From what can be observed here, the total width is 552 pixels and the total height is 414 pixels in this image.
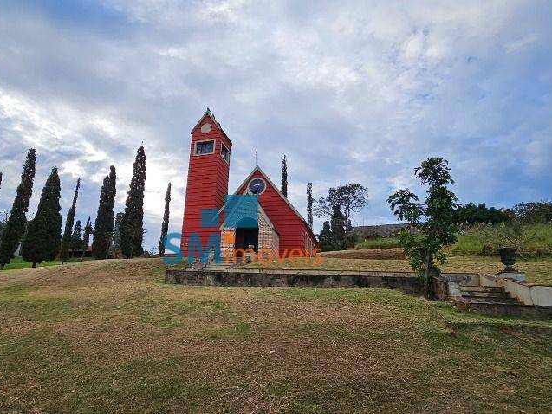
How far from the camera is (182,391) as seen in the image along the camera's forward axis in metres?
5.72

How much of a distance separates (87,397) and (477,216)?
5410cm

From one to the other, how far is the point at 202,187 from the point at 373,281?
43.1 feet

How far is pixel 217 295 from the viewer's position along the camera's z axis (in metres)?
11.2

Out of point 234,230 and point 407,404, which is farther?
point 234,230

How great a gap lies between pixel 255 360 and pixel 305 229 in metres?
18.3

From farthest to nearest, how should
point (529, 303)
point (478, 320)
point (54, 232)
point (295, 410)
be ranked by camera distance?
point (54, 232) > point (529, 303) > point (478, 320) > point (295, 410)

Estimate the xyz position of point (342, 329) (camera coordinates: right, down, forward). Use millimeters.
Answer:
(1342, 2613, 8149)

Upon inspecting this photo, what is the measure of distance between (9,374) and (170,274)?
8.42 m

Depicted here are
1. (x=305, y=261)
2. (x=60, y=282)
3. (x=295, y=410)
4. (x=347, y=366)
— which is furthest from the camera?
(x=305, y=261)

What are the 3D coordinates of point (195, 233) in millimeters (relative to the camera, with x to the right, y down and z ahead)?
(-5080, 1642, 22131)

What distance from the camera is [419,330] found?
8.28 metres

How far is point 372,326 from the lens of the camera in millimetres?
8383

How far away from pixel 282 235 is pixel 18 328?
16.9m

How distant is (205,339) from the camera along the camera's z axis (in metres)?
7.60

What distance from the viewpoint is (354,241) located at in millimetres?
48125

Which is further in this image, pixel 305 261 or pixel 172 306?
pixel 305 261

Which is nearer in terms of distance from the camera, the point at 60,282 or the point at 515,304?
the point at 515,304

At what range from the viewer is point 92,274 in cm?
1700

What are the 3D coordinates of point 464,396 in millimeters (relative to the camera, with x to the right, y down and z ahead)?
(2707, 2808, 5977)

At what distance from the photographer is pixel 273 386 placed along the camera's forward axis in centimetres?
589

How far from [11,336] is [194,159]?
1659cm

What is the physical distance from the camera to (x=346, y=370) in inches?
254
